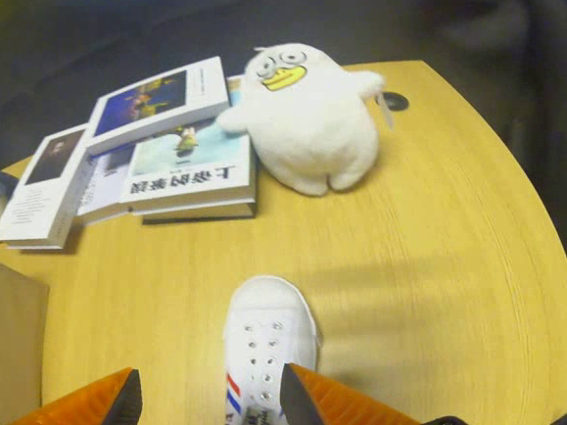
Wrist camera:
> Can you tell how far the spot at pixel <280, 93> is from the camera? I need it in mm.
Close to 321 mm.
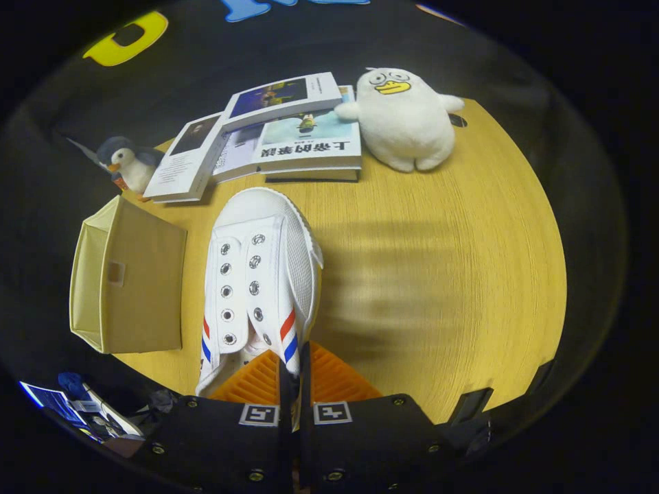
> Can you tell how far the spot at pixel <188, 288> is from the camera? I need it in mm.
Close to 346 mm.
